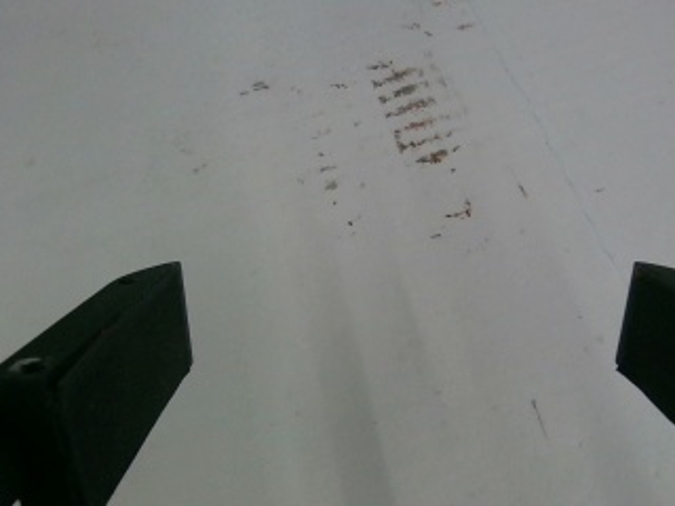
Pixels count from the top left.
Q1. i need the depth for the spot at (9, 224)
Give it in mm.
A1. 227mm from the camera.

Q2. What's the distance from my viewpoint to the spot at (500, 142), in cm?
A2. Approximately 23.5cm.

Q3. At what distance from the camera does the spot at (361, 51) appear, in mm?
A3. Its depth is about 260mm.

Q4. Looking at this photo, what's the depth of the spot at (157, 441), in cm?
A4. Its depth is about 18.7cm.

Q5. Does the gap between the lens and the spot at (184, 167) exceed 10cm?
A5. yes

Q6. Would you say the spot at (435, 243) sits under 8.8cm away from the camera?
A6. no

